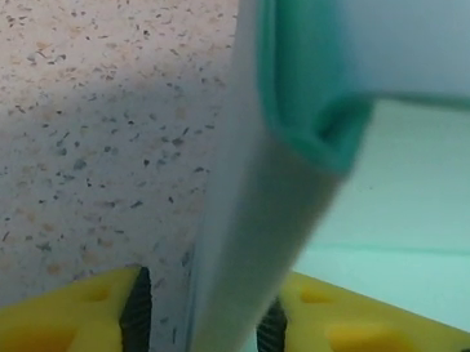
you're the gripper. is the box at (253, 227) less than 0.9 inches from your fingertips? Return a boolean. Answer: False
